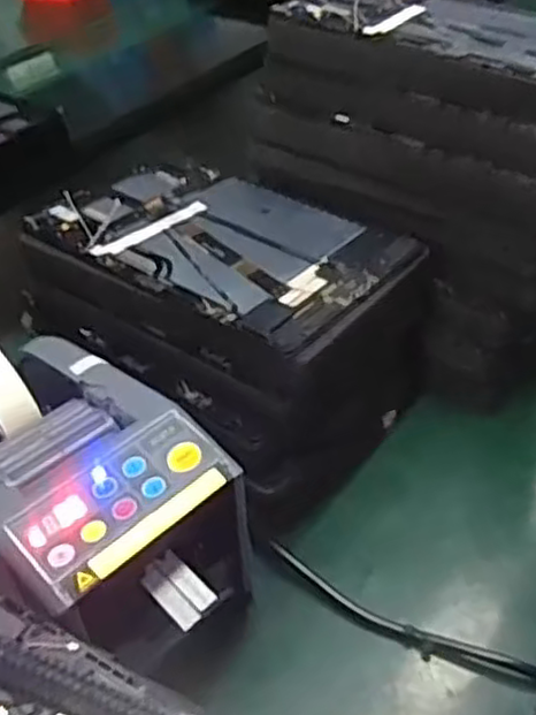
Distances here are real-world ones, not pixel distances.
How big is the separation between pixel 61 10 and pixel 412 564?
51.69 inches

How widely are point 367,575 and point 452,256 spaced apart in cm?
22.3

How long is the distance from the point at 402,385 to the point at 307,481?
123mm

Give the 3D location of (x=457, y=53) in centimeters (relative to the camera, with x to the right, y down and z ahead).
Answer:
(12.1, -19.2, 49.8)

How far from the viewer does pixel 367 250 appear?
0.512 metres

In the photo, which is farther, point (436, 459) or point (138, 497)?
point (436, 459)

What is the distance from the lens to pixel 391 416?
552 millimetres

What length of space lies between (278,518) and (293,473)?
0.095 ft

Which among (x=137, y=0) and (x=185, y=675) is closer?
(x=185, y=675)

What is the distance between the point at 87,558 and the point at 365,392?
25.2 cm

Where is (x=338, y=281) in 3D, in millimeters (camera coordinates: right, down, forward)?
(44, -46, 484)

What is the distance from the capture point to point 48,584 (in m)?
0.334

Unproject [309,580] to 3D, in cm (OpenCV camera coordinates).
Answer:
(2.5, 13.3, 45.8)

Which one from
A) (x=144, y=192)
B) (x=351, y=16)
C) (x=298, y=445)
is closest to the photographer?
(x=298, y=445)

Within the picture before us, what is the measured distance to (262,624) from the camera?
17.52 inches

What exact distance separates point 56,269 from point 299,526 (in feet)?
0.774

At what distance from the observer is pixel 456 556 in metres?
0.475

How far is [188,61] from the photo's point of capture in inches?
69.61

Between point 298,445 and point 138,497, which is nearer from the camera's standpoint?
point 138,497

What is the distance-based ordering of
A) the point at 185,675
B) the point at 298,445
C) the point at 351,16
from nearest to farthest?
1. the point at 185,675
2. the point at 298,445
3. the point at 351,16

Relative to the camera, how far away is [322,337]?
0.451m

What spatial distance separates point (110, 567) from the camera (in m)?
0.340

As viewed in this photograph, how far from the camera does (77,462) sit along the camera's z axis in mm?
374
